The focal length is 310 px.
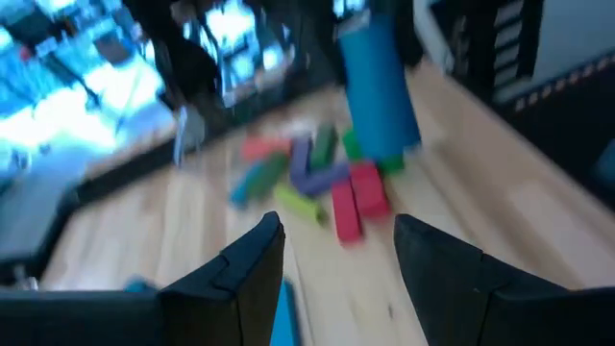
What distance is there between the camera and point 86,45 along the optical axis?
3.659m

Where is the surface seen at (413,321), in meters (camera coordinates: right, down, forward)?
(0.087, 0.122, 0.260)

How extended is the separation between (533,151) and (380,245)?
0.183 metres

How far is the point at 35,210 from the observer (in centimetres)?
63.7

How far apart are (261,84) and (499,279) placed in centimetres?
55.3

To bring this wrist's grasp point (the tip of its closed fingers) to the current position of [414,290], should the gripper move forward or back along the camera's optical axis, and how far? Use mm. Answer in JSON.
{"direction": "back", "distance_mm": 19}

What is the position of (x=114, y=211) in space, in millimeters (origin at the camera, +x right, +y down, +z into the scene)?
(-356, 65, 561)

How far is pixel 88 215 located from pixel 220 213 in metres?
0.332

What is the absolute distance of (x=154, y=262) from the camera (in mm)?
433

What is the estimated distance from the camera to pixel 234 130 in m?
0.574

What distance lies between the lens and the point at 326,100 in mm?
521

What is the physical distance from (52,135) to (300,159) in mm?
4714

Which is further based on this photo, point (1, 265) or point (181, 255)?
point (1, 265)

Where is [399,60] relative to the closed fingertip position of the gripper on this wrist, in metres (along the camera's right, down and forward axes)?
(0.031, -0.073, 0.033)

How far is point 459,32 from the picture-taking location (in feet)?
1.721

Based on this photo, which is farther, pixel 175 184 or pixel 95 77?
pixel 95 77

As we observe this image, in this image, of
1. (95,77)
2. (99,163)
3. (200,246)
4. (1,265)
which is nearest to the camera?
(200,246)

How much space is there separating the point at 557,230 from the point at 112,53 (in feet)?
15.645

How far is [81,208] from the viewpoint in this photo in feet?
2.036

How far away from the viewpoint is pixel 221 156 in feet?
1.765

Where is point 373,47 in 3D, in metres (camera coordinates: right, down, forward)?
(0.028, -0.057, 0.138)

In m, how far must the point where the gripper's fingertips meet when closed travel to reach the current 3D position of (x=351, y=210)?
0.233

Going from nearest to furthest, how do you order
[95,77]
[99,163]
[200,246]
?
[200,246] → [99,163] → [95,77]

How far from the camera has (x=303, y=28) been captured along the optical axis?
0.145m

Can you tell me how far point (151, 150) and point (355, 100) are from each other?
0.594 metres

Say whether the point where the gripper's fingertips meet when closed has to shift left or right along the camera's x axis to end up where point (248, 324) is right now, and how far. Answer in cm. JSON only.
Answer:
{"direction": "left", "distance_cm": 2.3}

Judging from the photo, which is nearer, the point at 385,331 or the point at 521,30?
the point at 385,331
